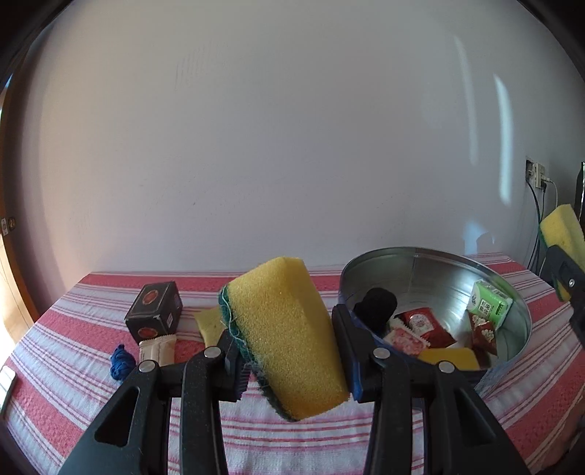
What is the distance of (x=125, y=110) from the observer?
28.8 centimetres

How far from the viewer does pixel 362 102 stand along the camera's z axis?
323 millimetres

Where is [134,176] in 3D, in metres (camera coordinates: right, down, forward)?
(-0.319, -0.150, 0.347)

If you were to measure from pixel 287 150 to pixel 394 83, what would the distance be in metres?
0.25

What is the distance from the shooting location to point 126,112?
28.9 cm

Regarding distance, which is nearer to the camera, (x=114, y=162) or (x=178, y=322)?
(x=178, y=322)

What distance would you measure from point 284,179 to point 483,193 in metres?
0.49

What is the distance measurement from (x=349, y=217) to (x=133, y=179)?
437 mm

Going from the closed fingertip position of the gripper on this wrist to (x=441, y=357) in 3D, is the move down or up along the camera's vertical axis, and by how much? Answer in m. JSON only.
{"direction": "down", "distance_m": 0.066}

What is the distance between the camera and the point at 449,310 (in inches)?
10.72

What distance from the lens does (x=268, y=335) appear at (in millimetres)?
75

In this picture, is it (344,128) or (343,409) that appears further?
(344,128)

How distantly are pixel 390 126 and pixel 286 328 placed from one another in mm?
412

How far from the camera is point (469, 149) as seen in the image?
1.164 ft

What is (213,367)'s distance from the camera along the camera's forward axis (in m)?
0.07

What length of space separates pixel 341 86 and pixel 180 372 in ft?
1.42

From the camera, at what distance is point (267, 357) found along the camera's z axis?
73 mm

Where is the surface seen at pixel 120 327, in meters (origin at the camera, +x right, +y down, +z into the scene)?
(-0.264, 0.115, 0.252)

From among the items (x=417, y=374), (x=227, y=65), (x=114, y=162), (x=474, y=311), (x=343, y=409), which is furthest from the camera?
(x=114, y=162)

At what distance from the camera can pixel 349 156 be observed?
363 mm

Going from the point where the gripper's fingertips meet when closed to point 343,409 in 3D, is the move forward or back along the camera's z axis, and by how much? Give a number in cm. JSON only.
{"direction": "forward", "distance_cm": 3.3}

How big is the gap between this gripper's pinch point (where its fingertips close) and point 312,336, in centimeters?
5.6

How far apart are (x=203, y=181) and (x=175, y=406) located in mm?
349

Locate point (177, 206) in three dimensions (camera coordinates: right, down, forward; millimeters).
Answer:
(-222, -85, 379)

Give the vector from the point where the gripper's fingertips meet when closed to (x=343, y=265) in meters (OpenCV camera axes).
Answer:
(0.097, -0.008, 0.311)

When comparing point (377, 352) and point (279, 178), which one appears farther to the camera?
point (279, 178)

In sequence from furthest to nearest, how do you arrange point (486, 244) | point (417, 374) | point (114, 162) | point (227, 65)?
1. point (486, 244)
2. point (114, 162)
3. point (227, 65)
4. point (417, 374)
